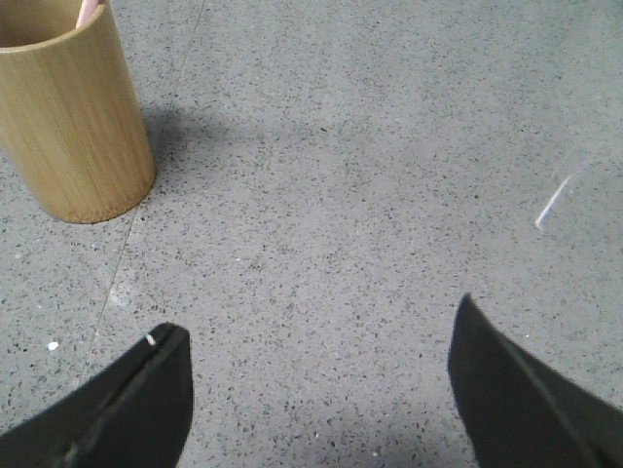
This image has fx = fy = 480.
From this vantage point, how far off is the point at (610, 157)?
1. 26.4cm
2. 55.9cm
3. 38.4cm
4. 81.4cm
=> 3
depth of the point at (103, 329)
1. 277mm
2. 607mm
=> 1
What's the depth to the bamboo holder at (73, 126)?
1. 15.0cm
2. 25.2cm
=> 2
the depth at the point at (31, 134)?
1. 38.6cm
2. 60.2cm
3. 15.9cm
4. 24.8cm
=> 4
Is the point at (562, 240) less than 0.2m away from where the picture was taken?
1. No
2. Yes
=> 1
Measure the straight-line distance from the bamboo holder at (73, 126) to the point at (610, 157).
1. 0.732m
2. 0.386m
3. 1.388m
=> 2
